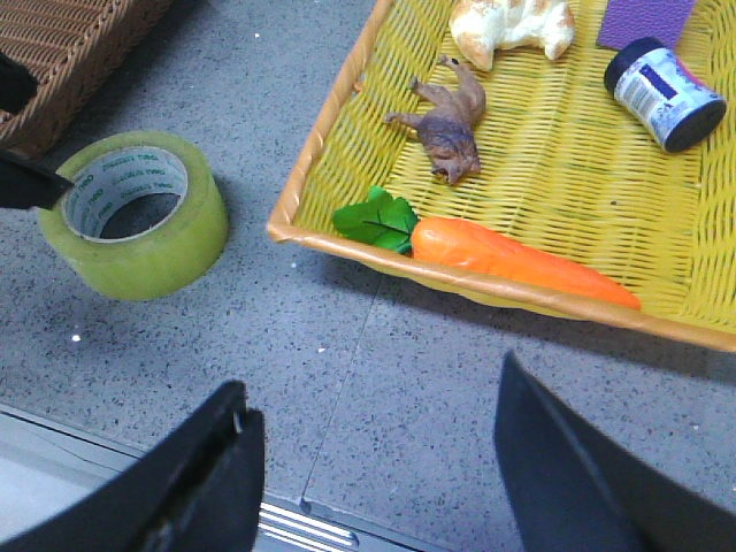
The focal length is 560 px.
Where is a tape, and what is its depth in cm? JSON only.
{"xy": [127, 167], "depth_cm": 40.2}
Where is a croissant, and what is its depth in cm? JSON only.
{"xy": [484, 25], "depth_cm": 44.7}
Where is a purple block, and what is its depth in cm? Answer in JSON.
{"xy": [629, 20], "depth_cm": 45.0}
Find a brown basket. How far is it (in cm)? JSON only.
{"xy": [67, 60], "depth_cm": 41.8}
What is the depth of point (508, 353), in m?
0.34
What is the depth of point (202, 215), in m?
0.37
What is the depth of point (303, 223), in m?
0.34
